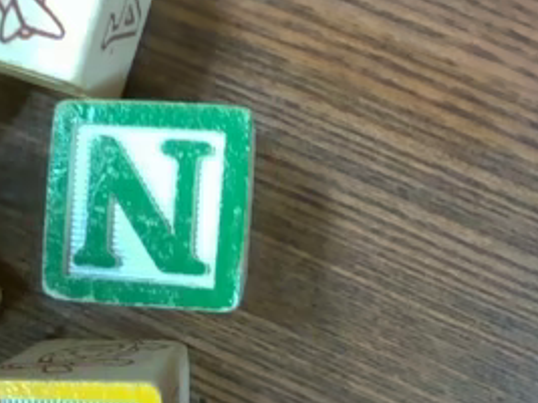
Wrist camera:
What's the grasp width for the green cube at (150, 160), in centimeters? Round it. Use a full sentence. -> The green cube at (150, 160) has a width of 3 cm.
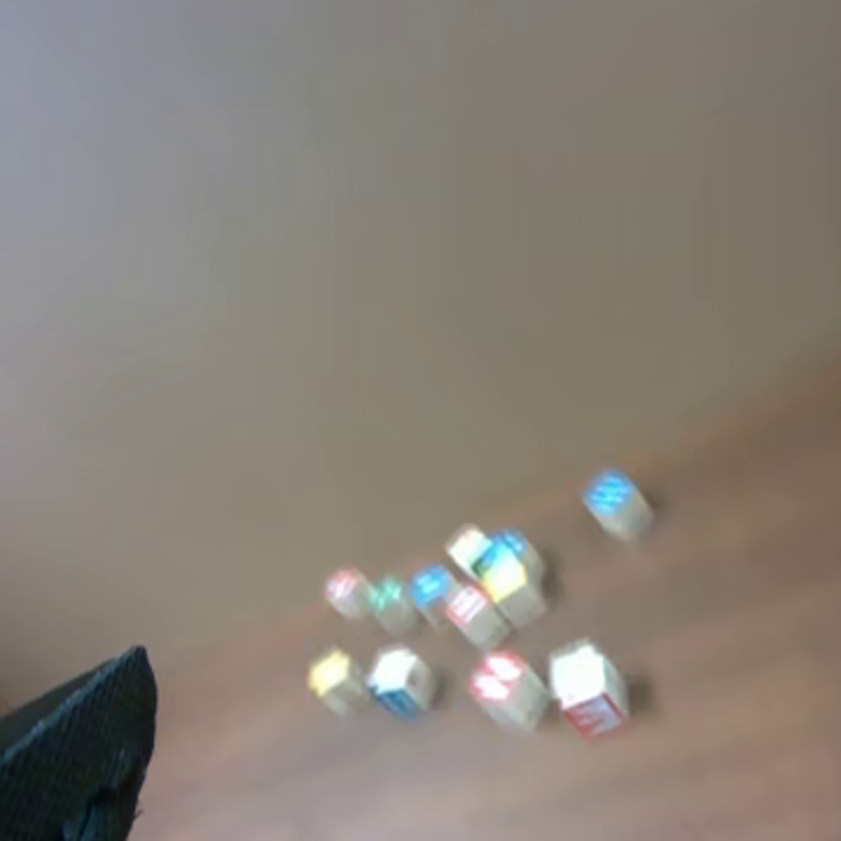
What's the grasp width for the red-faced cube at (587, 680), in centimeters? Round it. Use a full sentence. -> The red-faced cube at (587, 680) has a width of 4 cm.
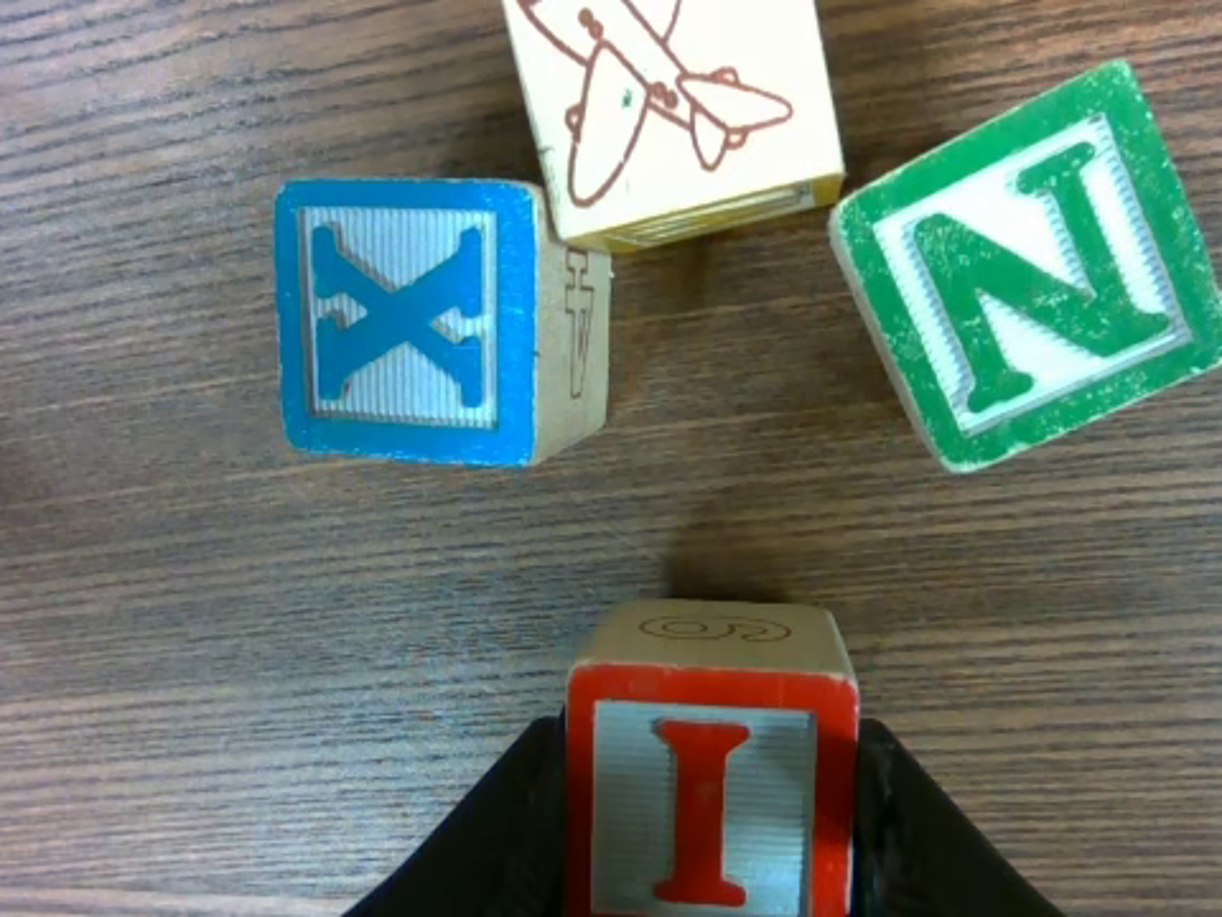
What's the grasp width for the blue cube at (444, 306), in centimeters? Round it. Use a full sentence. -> The blue cube at (444, 306) has a width of 4 cm.
